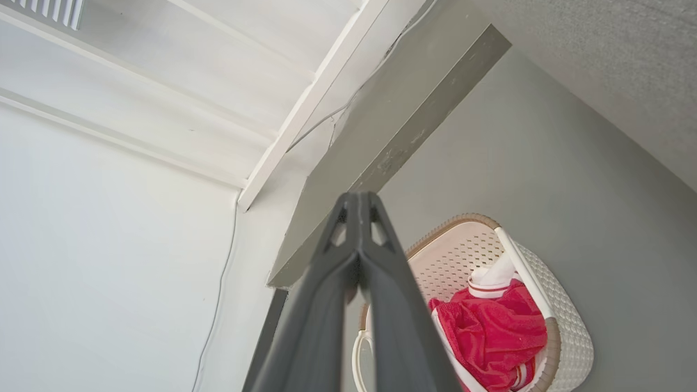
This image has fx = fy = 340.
depth to the basket near 570,342: 339 mm
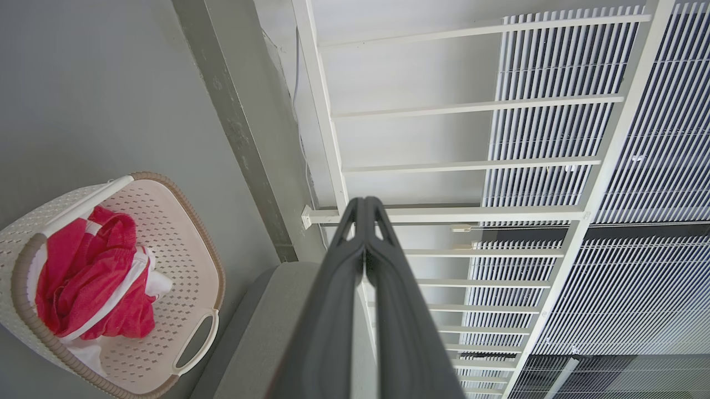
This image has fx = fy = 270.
depth to the basket near 167,221: 438 mm
